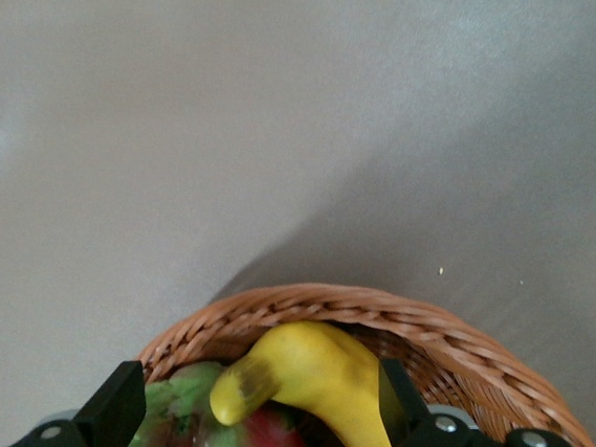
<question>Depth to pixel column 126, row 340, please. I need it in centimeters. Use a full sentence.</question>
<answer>Relative to the camera, pixel column 126, row 340 sits at a depth of 26.1 centimeters.</answer>
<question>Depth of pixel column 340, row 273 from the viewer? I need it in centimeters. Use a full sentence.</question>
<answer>The camera sees pixel column 340, row 273 at a depth of 23.5 centimeters.</answer>
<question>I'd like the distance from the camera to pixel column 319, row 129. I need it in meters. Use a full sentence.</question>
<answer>Relative to the camera, pixel column 319, row 129 sits at a depth of 0.228 meters.</answer>
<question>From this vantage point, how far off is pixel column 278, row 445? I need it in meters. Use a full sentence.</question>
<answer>The camera is separated from pixel column 278, row 445 by 0.167 meters.</answer>
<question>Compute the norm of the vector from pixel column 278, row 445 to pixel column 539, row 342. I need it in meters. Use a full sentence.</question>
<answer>Pixel column 278, row 445 and pixel column 539, row 342 sit about 0.152 meters from each other.</answer>
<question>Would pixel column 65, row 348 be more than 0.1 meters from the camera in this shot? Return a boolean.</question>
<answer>true</answer>
